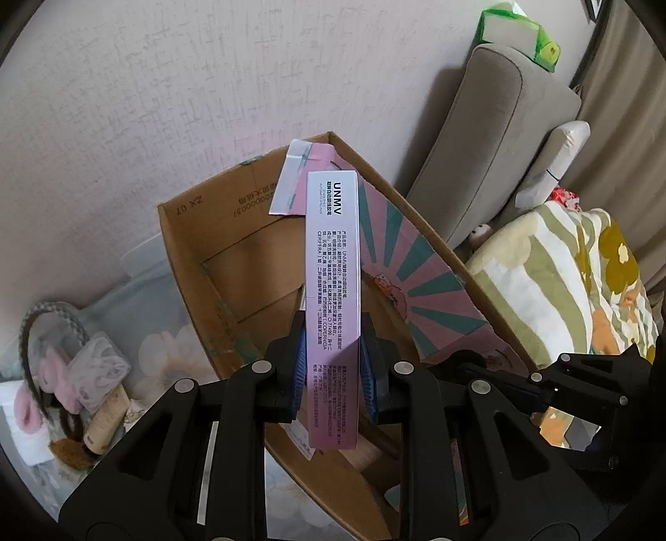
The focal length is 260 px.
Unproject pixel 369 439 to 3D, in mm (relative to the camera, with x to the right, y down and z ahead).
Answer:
(32, 139, 171)

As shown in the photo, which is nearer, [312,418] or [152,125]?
[312,418]

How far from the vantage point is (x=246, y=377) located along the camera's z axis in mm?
74

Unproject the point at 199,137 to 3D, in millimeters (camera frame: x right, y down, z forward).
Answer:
(-118, -118, 186)

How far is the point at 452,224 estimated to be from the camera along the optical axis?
0.431 meters

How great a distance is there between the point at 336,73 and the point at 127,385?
0.375 m

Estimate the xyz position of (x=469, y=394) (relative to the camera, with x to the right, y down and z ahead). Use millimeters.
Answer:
(43, 39, 63)

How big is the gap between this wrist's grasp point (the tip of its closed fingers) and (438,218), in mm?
392

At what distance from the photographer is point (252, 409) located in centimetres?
6.1

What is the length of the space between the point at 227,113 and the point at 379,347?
0.726 ft

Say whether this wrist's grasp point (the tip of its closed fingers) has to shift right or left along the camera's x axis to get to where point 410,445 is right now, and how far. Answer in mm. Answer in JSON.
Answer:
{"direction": "right", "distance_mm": 20}

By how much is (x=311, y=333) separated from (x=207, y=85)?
204 mm

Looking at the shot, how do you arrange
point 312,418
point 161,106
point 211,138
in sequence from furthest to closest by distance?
point 211,138, point 161,106, point 312,418

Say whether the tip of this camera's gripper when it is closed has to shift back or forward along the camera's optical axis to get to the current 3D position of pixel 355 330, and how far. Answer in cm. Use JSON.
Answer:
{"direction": "back", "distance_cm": 2.8}

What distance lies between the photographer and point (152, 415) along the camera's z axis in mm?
52

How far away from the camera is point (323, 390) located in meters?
0.101

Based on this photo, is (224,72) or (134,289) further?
(134,289)

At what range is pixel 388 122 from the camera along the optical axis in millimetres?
307

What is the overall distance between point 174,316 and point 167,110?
19.4 centimetres

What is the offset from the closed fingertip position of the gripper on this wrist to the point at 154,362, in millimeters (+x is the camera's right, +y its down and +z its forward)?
(-167, 55, 57)

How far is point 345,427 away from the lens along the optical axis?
99 mm

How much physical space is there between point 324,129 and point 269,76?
101 mm

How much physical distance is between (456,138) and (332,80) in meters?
0.225

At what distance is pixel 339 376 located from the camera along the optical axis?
3.98 inches

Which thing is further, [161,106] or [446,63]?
[446,63]

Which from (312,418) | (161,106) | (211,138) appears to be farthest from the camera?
(211,138)

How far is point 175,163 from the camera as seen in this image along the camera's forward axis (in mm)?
190
